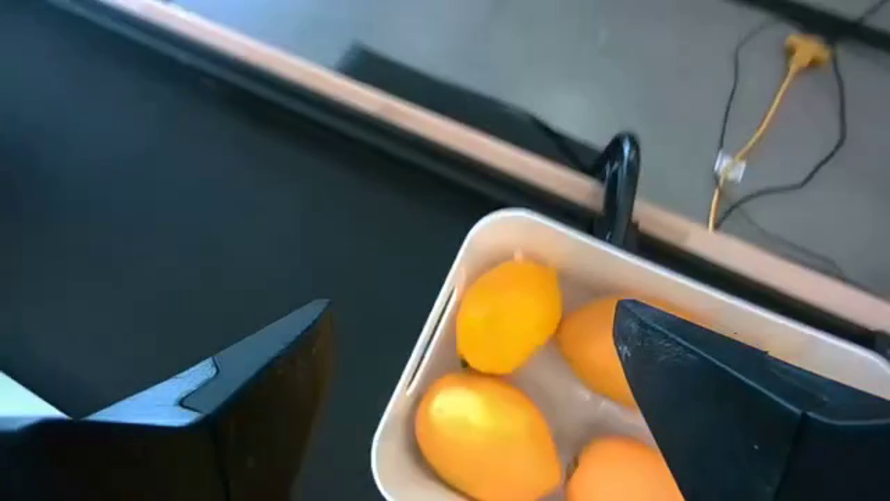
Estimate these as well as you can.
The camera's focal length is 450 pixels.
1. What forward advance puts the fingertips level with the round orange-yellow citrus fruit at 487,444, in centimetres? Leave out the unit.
6.9
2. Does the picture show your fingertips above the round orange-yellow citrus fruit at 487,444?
yes
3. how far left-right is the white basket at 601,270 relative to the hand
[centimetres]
right by 6.9
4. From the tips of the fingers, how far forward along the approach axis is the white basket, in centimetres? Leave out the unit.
11.6
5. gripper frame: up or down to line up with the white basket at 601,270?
down
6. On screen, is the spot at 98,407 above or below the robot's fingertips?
below
